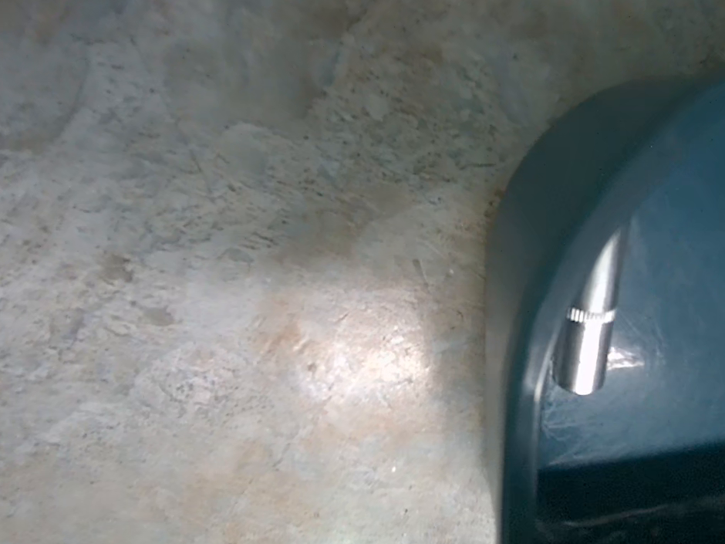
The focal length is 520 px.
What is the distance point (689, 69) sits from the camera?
4.58 inches

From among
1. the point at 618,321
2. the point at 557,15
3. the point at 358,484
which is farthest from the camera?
the point at 358,484

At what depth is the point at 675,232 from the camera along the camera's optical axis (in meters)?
0.13

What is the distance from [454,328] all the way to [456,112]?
54 mm

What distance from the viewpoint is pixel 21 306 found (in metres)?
0.14

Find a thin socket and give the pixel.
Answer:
[590,336]

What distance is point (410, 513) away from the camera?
0.17 m

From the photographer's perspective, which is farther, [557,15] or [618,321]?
[618,321]

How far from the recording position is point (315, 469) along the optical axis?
0.16 m

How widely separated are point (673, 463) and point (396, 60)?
0.15m

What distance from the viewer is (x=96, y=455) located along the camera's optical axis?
15.6 centimetres

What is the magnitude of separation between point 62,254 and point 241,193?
41 mm

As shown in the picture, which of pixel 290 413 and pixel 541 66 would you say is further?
pixel 290 413

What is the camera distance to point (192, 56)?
0.397ft

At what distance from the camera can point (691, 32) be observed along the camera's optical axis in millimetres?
114

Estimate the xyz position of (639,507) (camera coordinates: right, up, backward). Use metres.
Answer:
(0.095, -0.076, -0.160)

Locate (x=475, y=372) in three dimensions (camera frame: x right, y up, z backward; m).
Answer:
(0.033, -0.027, -0.147)

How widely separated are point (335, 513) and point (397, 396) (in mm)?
43
